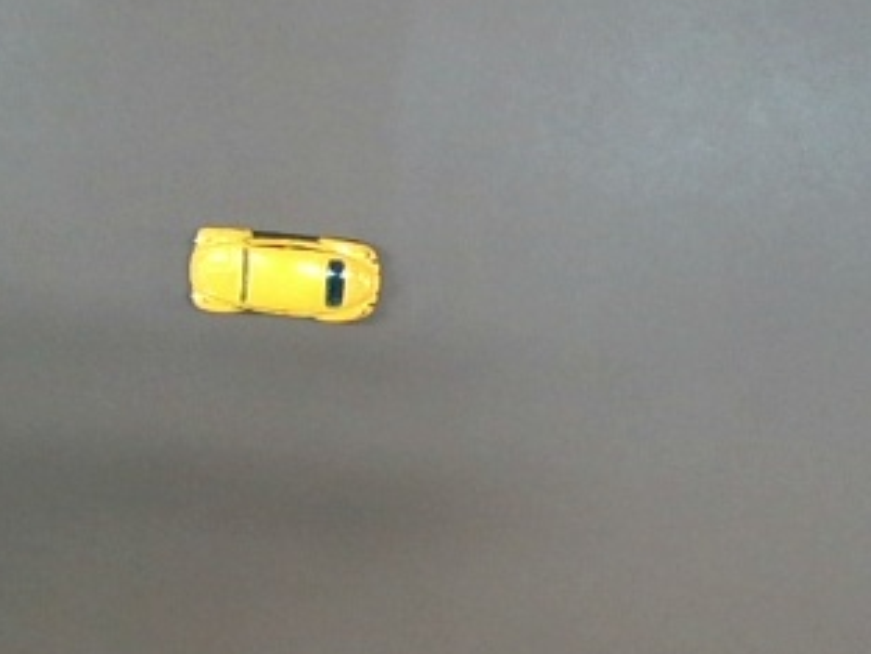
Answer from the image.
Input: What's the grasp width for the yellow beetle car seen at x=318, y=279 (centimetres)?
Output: 4.4cm.
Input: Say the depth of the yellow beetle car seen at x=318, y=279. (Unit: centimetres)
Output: 58.4cm.
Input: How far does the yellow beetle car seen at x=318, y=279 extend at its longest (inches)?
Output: 4.0in.
